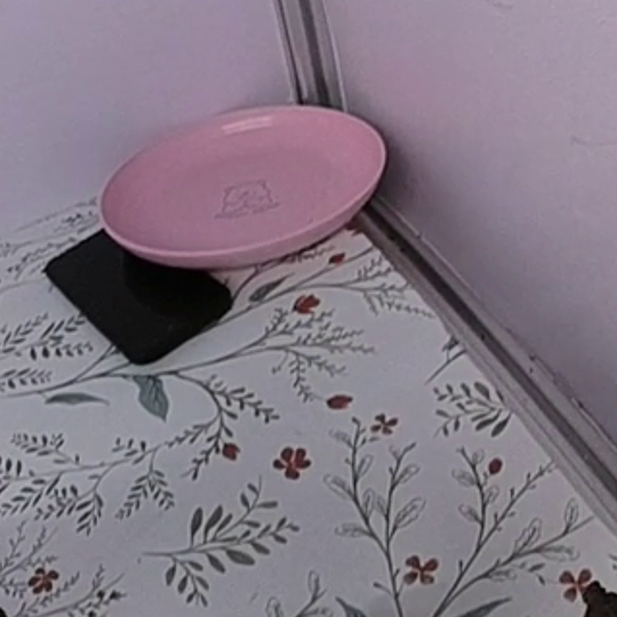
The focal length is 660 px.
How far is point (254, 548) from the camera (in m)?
0.264
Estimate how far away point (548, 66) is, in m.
0.248
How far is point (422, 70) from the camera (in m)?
0.363
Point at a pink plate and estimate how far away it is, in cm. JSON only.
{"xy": [246, 186], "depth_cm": 46.4}
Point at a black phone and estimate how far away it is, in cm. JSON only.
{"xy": [144, 304], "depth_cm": 39.0}
